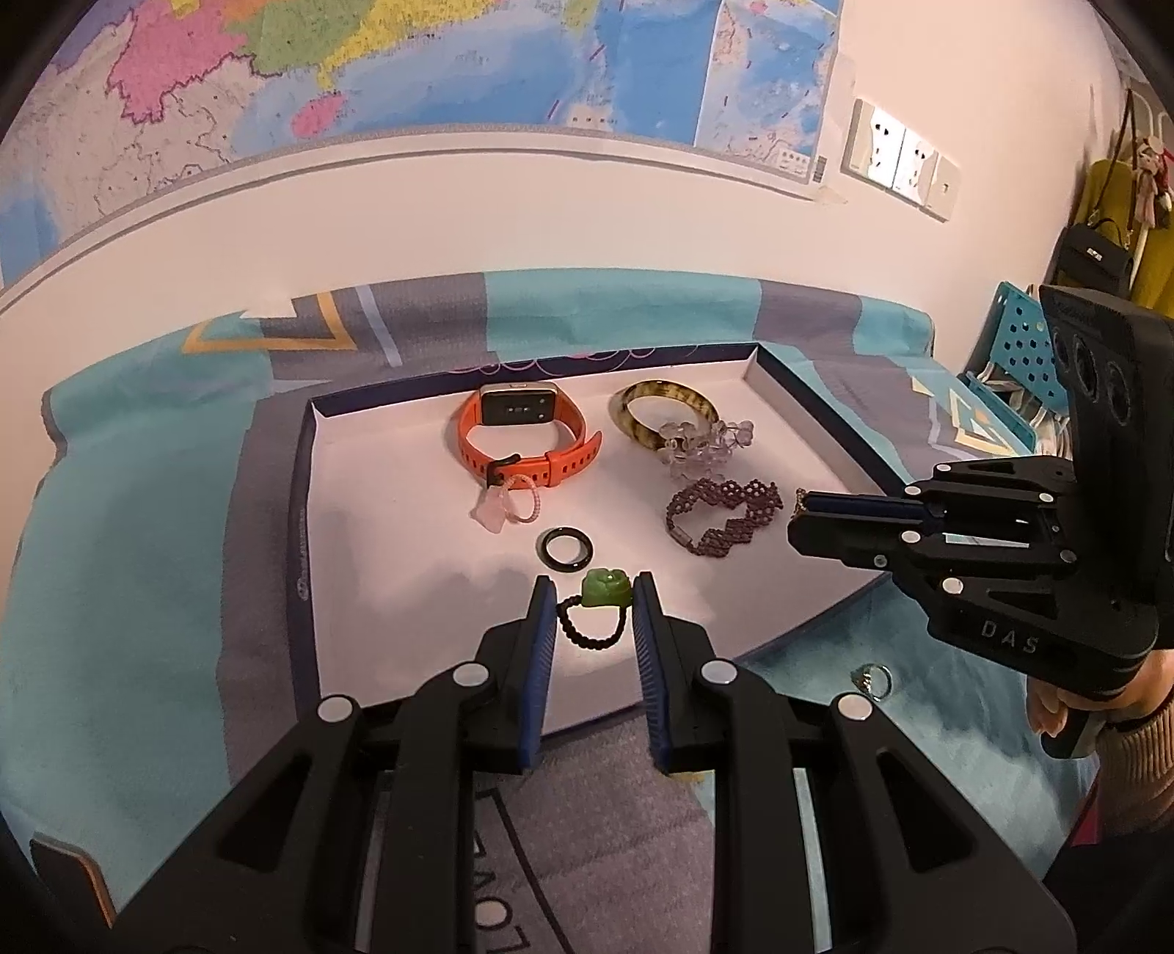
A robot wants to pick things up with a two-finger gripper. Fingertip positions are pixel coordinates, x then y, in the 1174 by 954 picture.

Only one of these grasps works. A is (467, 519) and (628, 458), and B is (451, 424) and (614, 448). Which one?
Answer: B

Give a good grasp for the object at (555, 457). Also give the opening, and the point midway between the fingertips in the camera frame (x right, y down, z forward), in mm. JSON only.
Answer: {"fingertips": [[445, 451], [610, 443]], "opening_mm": 86, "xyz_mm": [-31, -14, 228]}

